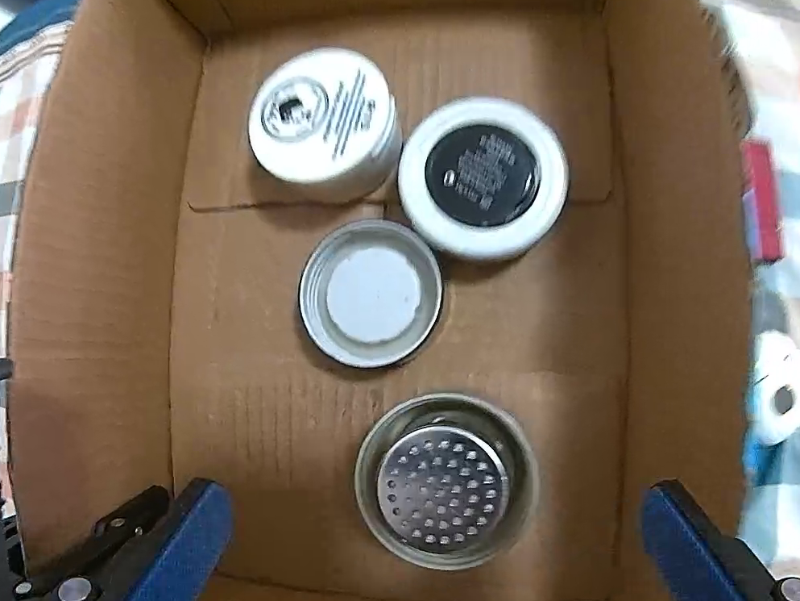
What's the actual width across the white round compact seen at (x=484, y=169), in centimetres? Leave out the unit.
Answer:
7
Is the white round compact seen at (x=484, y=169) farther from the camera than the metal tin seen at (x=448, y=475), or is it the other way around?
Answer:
white round compact
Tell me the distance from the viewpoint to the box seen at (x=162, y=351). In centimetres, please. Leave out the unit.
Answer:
24
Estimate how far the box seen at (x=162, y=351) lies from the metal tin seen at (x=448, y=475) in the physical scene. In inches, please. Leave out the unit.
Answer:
7
